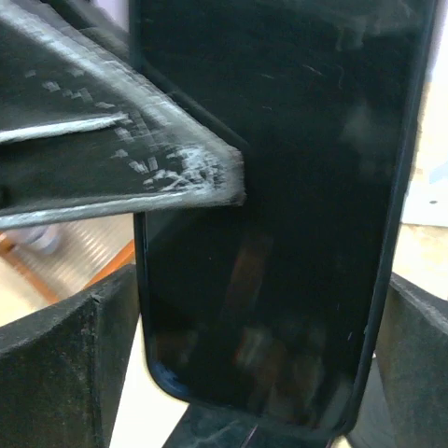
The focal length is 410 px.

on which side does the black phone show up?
right
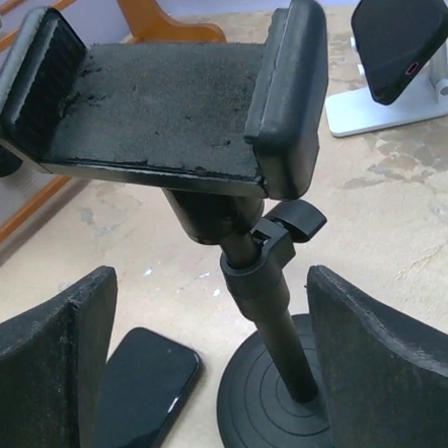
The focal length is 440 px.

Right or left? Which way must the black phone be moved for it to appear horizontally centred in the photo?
left
